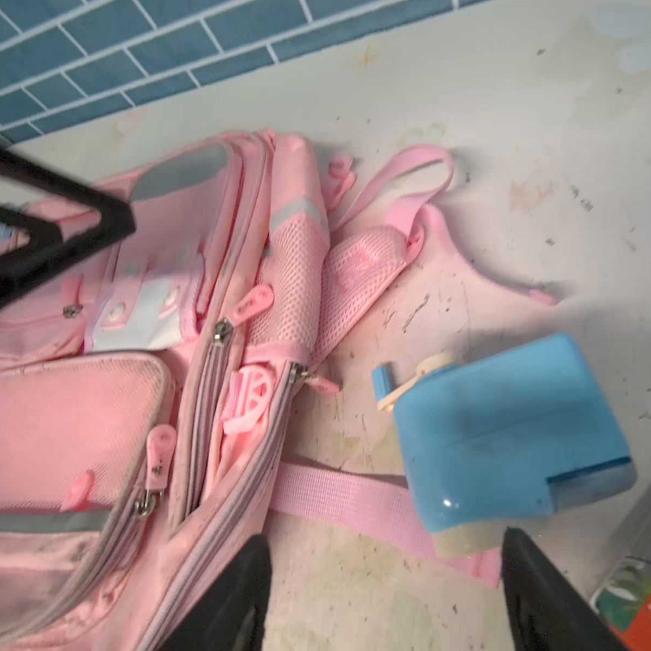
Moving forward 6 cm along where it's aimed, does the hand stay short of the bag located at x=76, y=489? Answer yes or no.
yes

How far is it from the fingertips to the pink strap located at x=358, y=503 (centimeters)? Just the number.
11.7

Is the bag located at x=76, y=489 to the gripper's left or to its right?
left

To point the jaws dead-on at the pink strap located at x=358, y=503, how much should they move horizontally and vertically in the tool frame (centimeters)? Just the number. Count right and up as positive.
(-1.0, -8.1)

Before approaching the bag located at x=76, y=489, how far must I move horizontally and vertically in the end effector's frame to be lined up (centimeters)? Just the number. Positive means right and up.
(-16.2, -6.8)

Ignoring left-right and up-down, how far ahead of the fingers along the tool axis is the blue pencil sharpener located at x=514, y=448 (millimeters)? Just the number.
45

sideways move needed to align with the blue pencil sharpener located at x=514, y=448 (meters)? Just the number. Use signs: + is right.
0.052

